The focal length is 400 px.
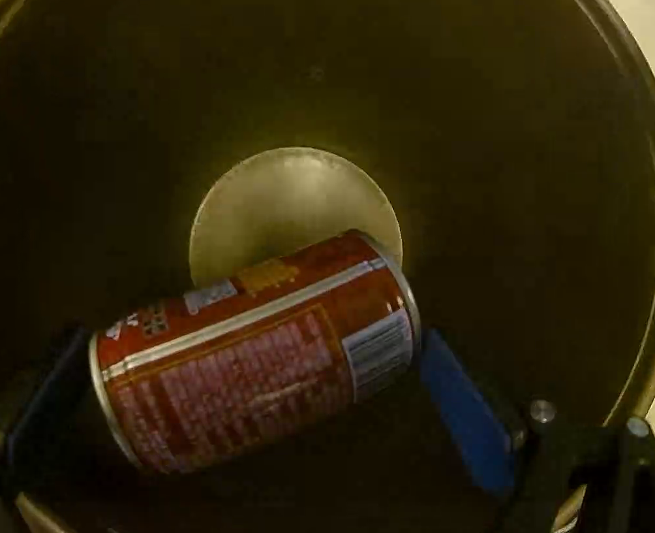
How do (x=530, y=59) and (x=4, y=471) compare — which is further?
(x=530, y=59)

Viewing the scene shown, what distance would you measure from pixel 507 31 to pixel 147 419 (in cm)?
16.6

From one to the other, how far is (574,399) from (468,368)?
0.181 ft

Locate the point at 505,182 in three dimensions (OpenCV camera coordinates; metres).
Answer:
(0.078, -0.033, 0.160)

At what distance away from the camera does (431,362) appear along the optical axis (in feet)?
0.40

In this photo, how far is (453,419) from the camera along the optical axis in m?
0.10

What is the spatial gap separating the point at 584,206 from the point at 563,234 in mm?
16

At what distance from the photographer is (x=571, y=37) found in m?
0.10

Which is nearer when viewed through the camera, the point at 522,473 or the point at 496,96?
the point at 522,473

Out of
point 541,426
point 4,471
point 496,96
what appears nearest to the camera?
point 4,471

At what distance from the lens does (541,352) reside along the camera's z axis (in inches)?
5.60

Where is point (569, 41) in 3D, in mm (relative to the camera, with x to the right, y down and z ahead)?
(86, -69, 101)

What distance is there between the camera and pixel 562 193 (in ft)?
0.43

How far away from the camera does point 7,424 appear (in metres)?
0.06

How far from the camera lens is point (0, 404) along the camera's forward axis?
0.06 m

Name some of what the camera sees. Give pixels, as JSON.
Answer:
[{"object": "dark round bin", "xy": [307, 35]}, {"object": "red can", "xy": [254, 349]}]

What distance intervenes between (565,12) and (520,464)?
130mm

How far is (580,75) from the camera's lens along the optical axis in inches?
4.11
